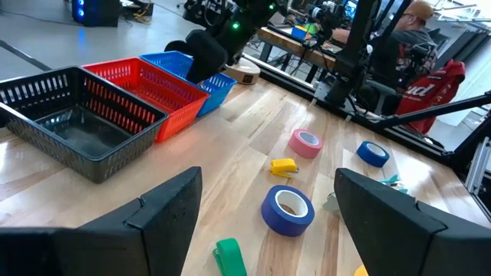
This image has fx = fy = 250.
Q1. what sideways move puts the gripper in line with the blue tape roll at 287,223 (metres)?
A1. 0.035 metres to the right

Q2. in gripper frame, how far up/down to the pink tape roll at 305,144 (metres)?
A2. 0.107 metres down

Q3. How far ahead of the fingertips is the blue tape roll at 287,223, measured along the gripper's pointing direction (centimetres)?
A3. approx. 13.9 centimetres

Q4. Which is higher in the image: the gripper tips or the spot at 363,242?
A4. the gripper tips

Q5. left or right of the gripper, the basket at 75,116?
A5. left

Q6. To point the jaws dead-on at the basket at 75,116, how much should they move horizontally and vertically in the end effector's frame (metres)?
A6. 0.247 metres to the left / 0.029 metres down

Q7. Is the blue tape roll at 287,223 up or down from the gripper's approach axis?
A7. down

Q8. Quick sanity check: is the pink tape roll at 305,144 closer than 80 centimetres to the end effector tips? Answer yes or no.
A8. yes

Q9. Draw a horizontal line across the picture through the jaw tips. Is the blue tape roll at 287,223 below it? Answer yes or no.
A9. yes

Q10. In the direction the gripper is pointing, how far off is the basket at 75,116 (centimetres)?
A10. approx. 23.3 centimetres

